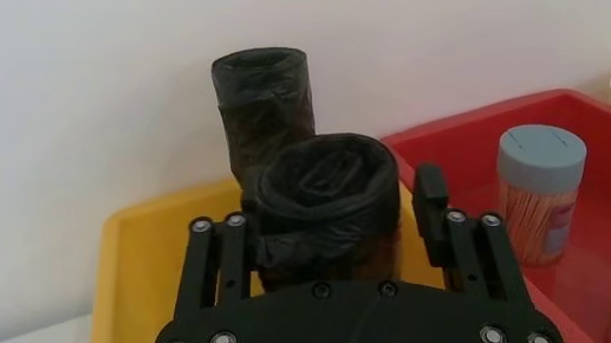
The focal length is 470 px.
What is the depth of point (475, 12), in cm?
33.3
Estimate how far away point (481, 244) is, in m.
0.149
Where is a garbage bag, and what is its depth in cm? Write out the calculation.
Location: (262, 85)
Edge pixels: (222, 120), (311, 101)
Span in the image = sqrt((311 - 222)**2 + (120 - 101)**2) = 91 px
Actual span ~ 4.5 cm
Distance = focal length * actual span / span in the image = 470 * 4.5 / 91 = 23.2 cm
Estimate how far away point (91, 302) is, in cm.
31.9
